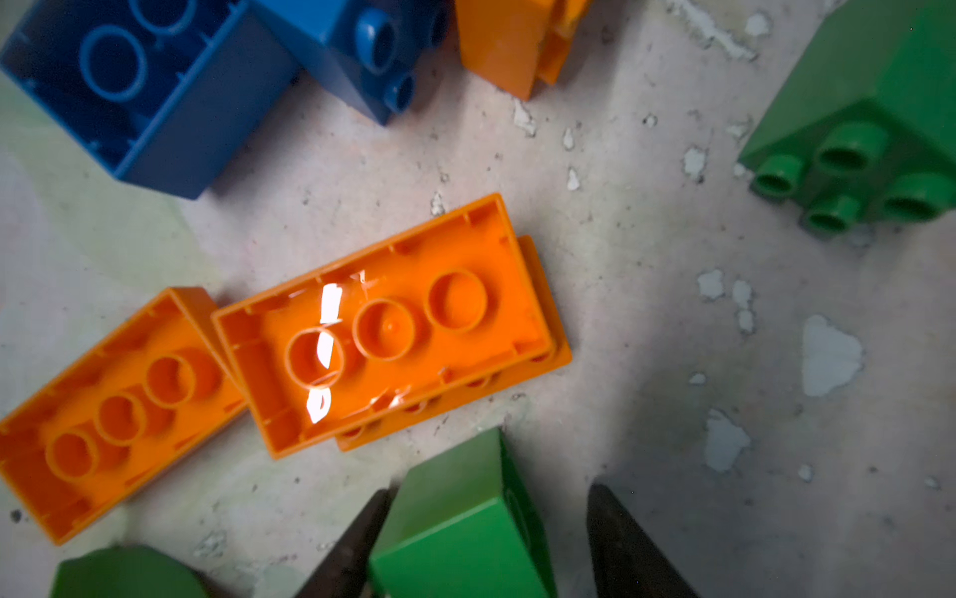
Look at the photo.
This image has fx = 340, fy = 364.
| sideways alignment to the green lego located at <851, 146> | Right: 7.0 centimetres |
| forward reach from fingertips to the blue brick located at <161, 79> | 2.6 centimetres |
| finger alignment to the blue brick located at <161, 79> | Left: 6.9 centimetres and up: 9.6 centimetres |
| up-down alignment to the green lego located at <851, 146>, tool frame | Up: 8.5 centimetres |
